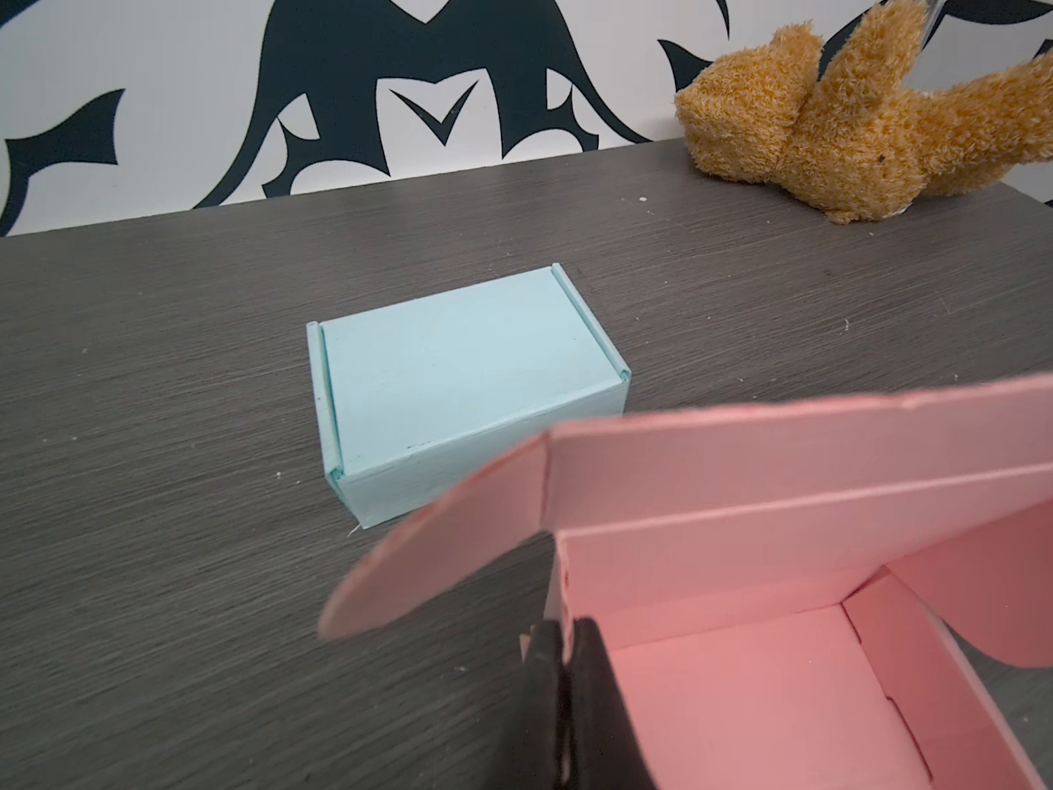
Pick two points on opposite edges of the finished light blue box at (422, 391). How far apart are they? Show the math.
True size ≈ 15.4 cm
Edges: (320, 433), (596, 321)
Apparent size = √((596 - 320)² + (433 - 321)²) = 298 px
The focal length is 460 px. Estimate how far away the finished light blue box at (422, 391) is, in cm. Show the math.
Distance = focal length · true size / apparent size = 460 · 15.4 / 298 = 23.8 cm
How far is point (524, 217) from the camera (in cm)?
41.4
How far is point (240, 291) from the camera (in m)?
0.34
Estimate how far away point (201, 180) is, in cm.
42.2
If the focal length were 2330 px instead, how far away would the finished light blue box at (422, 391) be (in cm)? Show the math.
Distance = focal length · true size / apparent size = 2330 · 15.4 / 298 = 120.4 cm
